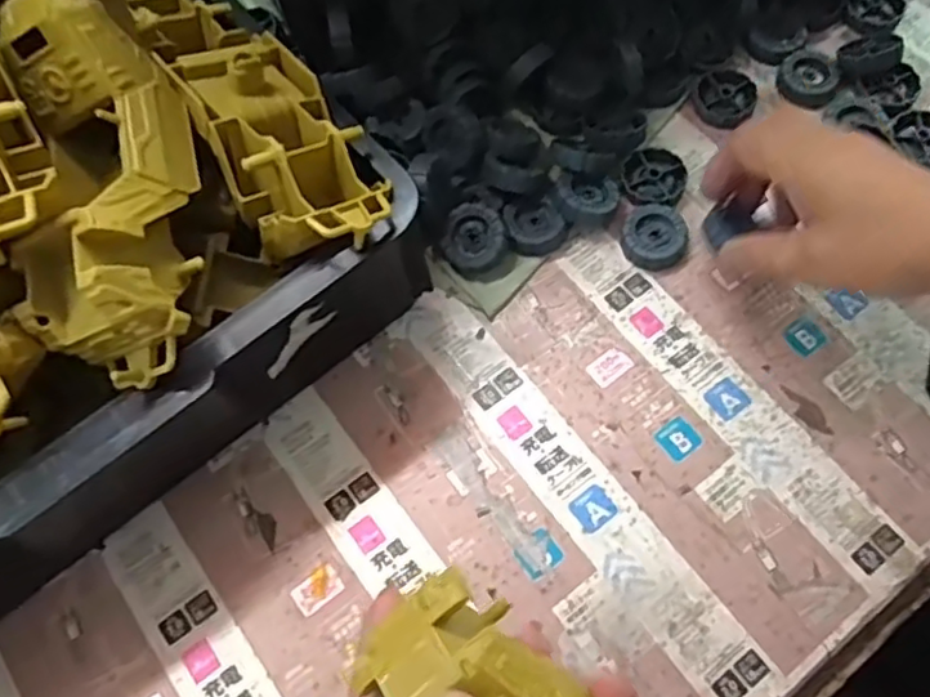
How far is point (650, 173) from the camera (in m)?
0.46
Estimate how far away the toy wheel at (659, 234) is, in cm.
45.3
